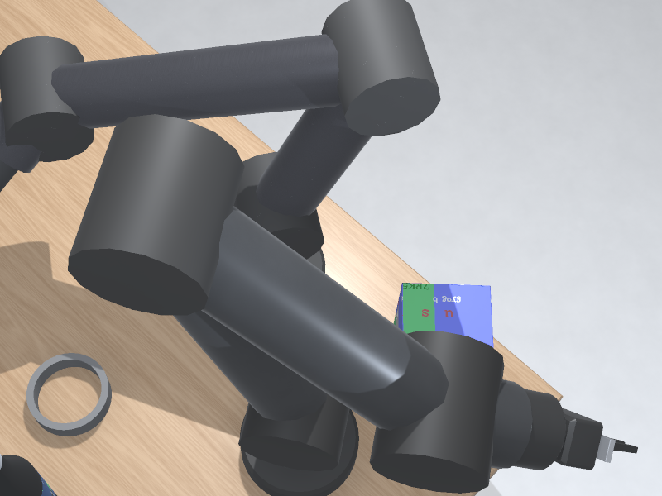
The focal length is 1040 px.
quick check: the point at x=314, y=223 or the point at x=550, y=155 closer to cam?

The point at x=314, y=223

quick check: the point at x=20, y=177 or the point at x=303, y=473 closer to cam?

The point at x=303, y=473

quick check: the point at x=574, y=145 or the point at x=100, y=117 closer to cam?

The point at x=100, y=117

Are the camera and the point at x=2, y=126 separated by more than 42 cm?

Yes

